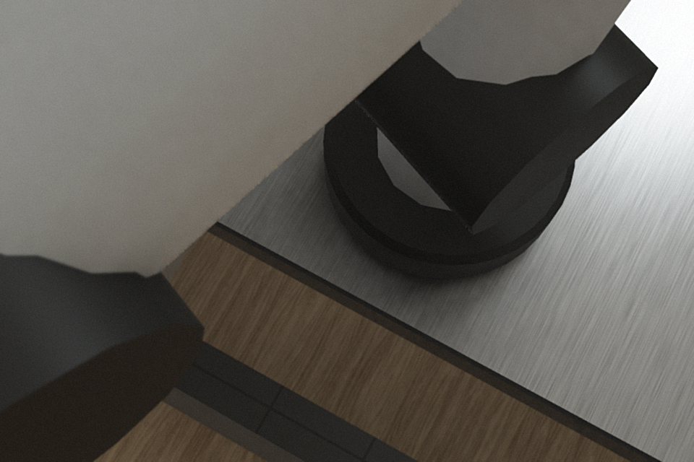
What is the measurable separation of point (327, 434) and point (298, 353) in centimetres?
80.7

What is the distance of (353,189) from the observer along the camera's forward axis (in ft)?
1.47

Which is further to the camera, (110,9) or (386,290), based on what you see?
(386,290)

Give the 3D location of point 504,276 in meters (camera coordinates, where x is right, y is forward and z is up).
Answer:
(0.080, 0.473, -0.023)

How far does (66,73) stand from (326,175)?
0.961 feet

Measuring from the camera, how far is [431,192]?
42.7 centimetres

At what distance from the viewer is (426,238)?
44.1cm

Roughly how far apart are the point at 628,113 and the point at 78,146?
381mm

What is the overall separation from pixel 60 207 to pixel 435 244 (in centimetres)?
27.5

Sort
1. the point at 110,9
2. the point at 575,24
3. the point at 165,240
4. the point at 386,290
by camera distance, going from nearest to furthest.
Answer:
the point at 110,9 → the point at 165,240 → the point at 575,24 → the point at 386,290

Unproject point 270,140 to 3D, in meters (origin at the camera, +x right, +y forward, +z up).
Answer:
(-0.016, 0.196, 0.019)

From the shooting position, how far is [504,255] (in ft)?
1.46

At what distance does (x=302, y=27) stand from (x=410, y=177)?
249 millimetres

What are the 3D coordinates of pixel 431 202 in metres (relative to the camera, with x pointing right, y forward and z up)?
(0.040, 0.440, 0.013)

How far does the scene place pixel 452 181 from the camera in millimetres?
349

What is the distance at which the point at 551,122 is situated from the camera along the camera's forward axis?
32.0 cm

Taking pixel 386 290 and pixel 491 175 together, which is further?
pixel 386 290

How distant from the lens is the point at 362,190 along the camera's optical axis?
17.62 inches

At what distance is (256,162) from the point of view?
0.654 feet

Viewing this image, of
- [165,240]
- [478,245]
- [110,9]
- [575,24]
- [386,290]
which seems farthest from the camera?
[386,290]

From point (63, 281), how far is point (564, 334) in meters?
0.33

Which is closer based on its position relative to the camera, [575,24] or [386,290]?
[575,24]

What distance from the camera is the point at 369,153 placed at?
0.45 meters
